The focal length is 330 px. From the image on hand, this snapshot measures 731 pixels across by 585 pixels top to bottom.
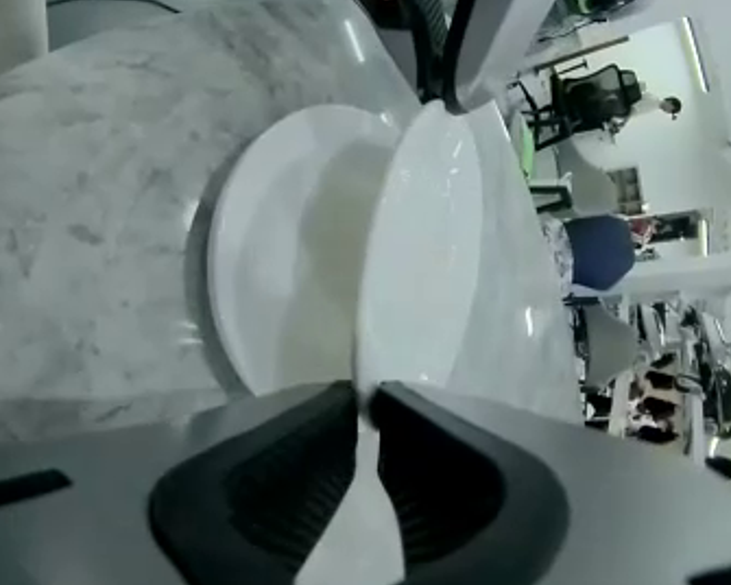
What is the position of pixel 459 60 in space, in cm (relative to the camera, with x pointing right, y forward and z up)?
(3.5, 9.8, 8.3)

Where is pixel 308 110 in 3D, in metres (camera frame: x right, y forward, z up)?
(-0.026, 0.131, 0.081)

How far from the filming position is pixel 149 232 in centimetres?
10.1

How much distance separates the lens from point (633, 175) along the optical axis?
4043 mm

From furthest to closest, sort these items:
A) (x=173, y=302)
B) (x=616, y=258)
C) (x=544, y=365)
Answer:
(x=616, y=258)
(x=544, y=365)
(x=173, y=302)

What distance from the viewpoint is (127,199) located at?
94mm

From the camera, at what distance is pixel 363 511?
17.3 centimetres

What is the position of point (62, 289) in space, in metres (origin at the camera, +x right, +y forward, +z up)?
(-0.093, 0.082, -0.003)

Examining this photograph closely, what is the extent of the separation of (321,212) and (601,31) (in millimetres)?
3409

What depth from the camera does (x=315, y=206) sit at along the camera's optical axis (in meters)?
0.14

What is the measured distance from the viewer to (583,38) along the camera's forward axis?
196.1 centimetres

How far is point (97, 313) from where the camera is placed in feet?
0.29

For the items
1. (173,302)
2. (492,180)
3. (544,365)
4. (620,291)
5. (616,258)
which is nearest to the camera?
(173,302)

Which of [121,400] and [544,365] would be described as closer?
[121,400]

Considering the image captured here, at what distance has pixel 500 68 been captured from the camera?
104mm

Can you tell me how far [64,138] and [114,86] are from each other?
0.03 meters

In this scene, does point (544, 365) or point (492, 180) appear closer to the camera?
point (492, 180)

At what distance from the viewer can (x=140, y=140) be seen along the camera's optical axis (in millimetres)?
95

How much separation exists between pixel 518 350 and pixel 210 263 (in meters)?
0.33

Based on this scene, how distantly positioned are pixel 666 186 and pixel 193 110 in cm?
610.3

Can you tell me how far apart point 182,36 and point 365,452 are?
21.6 centimetres

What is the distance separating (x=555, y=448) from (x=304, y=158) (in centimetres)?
13.8

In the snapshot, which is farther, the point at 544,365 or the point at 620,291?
the point at 620,291
